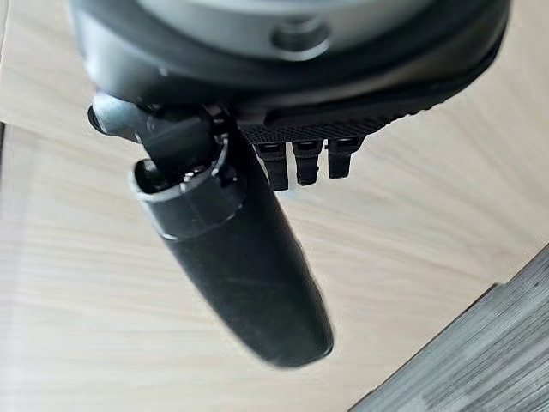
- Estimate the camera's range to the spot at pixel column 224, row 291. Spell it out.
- seven centimetres
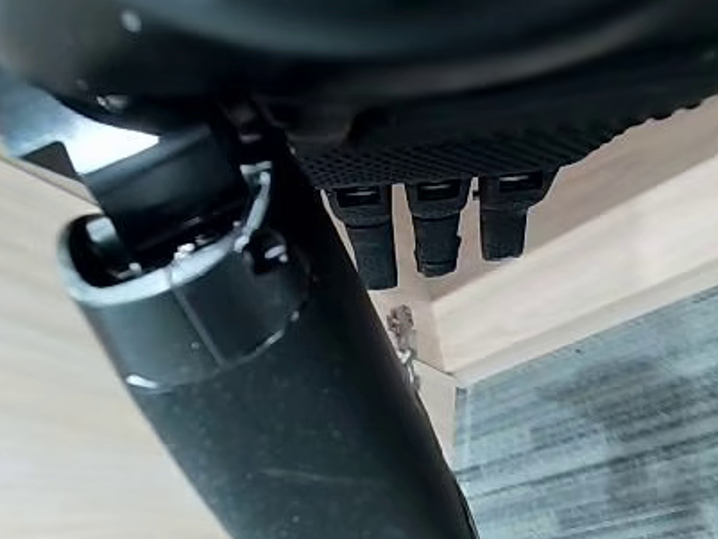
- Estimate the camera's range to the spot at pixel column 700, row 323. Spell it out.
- fifty-nine centimetres
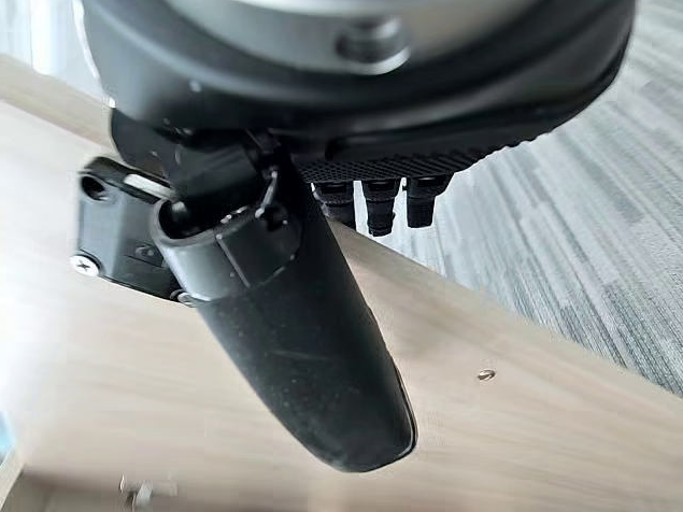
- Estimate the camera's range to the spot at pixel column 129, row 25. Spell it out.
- four centimetres
